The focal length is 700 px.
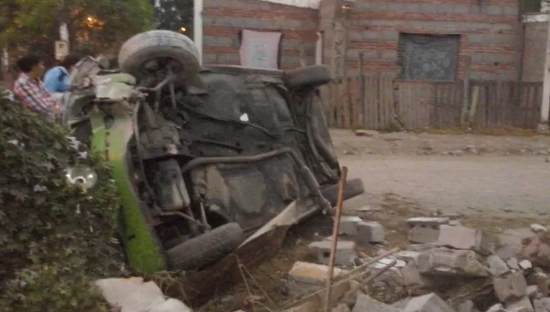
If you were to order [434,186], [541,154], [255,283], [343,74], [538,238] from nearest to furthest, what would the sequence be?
[255,283]
[538,238]
[434,186]
[541,154]
[343,74]

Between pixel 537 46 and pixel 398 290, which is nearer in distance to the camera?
pixel 398 290

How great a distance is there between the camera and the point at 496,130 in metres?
15.5

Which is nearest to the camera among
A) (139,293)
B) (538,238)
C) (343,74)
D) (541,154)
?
(139,293)

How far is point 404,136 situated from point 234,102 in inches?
360

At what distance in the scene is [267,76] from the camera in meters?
5.97

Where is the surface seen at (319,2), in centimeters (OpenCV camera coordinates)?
(110, -382, 1742)

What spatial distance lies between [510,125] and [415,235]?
1080 centimetres

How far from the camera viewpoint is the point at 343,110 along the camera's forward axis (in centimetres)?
1525

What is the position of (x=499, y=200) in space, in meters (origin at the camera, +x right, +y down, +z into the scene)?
(2.62, 0.52, 8.14)

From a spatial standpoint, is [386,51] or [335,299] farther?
[386,51]

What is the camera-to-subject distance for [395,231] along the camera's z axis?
21.5 ft

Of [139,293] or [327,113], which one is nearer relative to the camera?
[139,293]

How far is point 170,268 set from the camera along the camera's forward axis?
3.96 metres

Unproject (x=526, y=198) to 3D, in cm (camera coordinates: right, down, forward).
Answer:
(300, 51, 831)

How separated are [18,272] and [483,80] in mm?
14230

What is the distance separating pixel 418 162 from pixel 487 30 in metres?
7.38

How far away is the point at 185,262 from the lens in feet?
13.1

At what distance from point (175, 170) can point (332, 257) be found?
4.90ft

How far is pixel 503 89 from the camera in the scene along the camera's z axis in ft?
51.8

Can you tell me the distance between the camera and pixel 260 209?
4950 millimetres

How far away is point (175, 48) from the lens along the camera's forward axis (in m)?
4.89

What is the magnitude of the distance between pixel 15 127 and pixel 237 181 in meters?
1.82
